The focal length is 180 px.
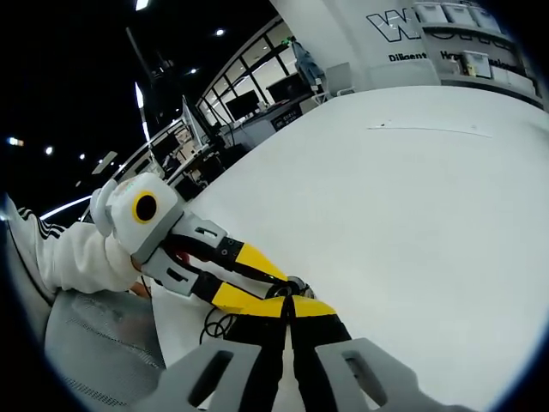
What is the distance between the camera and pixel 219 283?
131mm

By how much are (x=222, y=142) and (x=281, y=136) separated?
0.325 metres

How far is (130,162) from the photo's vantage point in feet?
13.623

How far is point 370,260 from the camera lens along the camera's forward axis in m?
0.142

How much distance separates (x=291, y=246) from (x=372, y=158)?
0.622 feet

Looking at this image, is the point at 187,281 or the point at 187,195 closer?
the point at 187,281

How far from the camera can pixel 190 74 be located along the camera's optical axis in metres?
2.975

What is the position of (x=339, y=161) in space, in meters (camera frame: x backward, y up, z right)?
(-0.295, 0.085, 0.097)

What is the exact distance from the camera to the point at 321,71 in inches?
69.29

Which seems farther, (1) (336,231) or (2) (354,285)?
(1) (336,231)

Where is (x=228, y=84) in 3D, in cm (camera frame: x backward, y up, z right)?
(-389.7, 343.7, -148.5)

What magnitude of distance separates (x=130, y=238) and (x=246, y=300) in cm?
11.0

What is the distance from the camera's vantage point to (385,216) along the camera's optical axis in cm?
16.7

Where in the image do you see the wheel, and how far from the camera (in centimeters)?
(297,284), 13.7 centimeters

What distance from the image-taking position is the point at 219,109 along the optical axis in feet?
15.530

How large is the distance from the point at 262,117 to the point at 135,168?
5.101 m

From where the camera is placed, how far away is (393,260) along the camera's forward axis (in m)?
0.130

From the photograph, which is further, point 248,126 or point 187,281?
point 248,126
